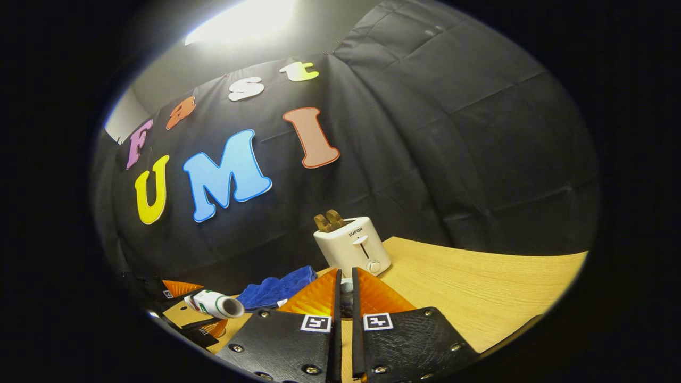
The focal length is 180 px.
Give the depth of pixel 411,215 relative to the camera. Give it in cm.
Depth: 59 centimetres.
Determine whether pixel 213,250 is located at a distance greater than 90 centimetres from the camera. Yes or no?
No
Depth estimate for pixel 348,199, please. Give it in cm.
It's roughly 63 centimetres from the lens.
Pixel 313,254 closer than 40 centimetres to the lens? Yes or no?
No
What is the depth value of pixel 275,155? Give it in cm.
58 centimetres or so.
